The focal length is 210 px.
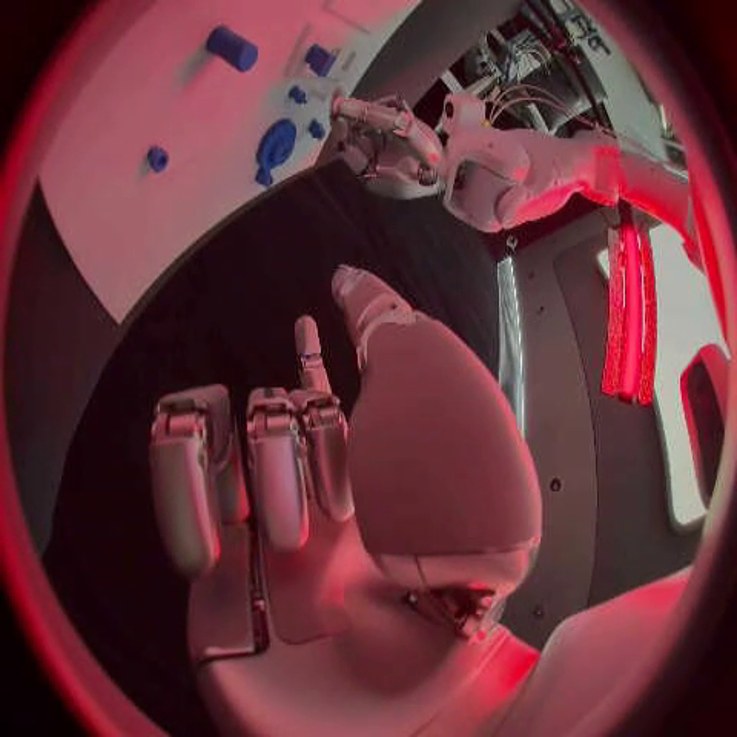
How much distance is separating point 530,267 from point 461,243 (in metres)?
1.182

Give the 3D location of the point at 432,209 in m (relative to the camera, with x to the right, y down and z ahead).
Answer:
(0.547, -1.015, 1.404)

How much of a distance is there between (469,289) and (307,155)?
5.187ft

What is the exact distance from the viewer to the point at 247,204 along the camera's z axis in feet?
0.809

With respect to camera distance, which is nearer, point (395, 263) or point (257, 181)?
point (257, 181)

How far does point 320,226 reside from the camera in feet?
2.435

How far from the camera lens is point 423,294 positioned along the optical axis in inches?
42.88

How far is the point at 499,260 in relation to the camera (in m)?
2.297

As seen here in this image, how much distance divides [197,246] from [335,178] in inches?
34.91

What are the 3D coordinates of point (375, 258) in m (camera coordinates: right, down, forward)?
(0.056, -0.411, 0.908)

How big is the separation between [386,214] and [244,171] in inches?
39.79

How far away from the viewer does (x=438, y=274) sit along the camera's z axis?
1.239m

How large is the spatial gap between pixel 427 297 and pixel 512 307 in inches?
57.80

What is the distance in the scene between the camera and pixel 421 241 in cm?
118.7

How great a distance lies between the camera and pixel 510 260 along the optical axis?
2214mm

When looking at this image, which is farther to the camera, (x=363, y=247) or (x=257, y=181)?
(x=363, y=247)

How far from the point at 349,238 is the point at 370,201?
0.307 metres

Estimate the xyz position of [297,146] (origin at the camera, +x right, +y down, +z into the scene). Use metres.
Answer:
(-0.101, -0.272, 0.236)

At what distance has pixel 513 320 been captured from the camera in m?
1.777

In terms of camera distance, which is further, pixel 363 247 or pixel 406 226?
pixel 406 226

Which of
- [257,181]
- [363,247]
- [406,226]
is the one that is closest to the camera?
[257,181]

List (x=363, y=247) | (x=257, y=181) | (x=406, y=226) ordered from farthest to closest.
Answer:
(x=406, y=226), (x=363, y=247), (x=257, y=181)

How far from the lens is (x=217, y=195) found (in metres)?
0.173
